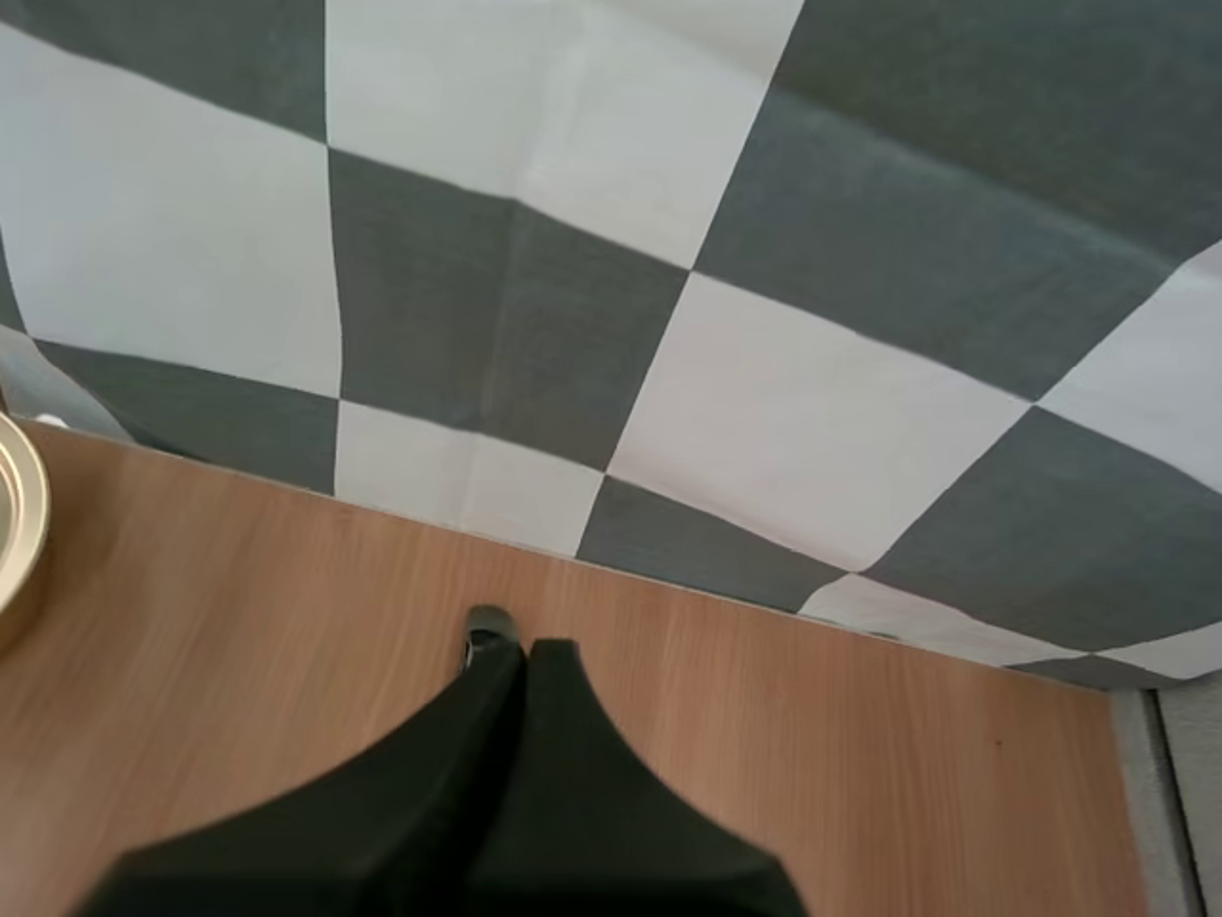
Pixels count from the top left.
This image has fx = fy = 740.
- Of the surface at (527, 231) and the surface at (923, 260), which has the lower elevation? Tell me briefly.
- Of the surface at (527, 231) and the surface at (923, 260), the surface at (527, 231) is lower.
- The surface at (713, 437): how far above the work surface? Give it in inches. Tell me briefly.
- The surface at (713, 437) is 5.7 inches above the work surface.
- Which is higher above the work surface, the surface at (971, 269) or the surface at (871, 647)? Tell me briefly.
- The one that's higher is the surface at (971, 269).
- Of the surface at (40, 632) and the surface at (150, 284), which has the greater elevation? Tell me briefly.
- Of the surface at (40, 632) and the surface at (150, 284), the surface at (150, 284) is higher.
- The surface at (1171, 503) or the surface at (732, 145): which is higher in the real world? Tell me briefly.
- The one that's higher is the surface at (732, 145).
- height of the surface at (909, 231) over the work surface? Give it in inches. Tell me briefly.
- Relative to the work surface, the height of the surface at (909, 231) is 11.1 inches.
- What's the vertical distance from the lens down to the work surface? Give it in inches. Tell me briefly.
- The camera is 17.5 inches above the work surface.
